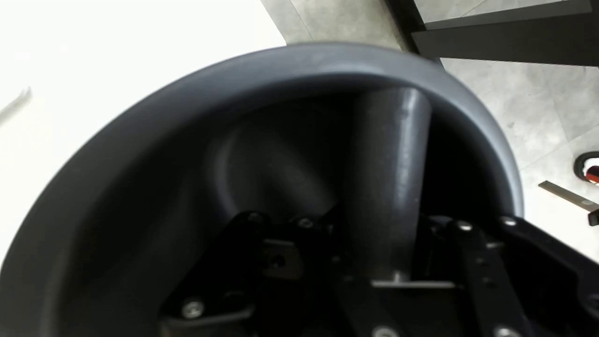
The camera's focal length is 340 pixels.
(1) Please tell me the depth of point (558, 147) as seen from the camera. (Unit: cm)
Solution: 131.3cm
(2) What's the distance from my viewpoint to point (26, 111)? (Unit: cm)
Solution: 23.2cm
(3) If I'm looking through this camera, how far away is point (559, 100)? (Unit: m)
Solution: 1.251m
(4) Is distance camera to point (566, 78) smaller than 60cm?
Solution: No
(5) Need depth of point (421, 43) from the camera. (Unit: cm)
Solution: 101.3cm
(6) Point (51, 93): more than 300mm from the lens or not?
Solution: No
